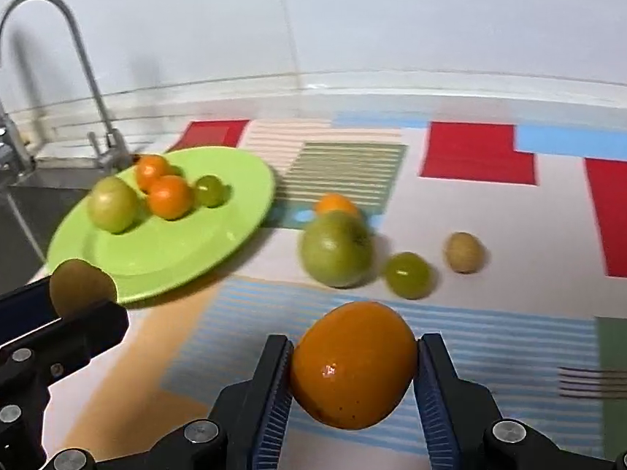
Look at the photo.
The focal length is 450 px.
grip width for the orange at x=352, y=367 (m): 0.03
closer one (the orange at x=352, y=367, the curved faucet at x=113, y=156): orange
